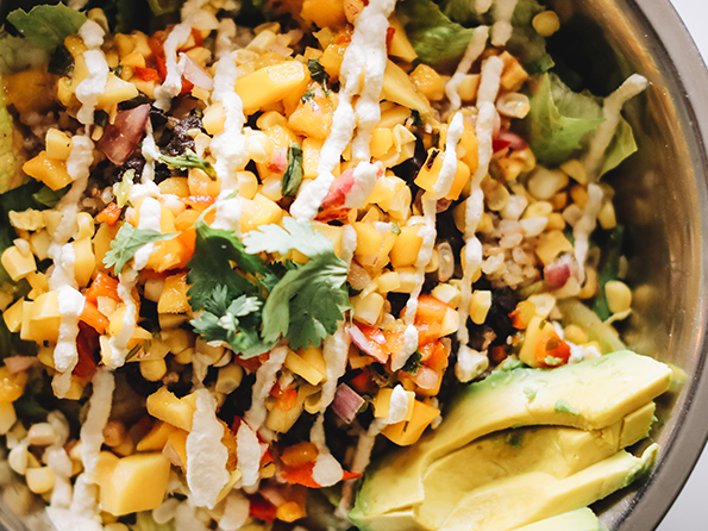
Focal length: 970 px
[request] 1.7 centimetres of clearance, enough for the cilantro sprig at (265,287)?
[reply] no
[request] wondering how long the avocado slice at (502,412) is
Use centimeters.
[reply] about 8.6 centimetres
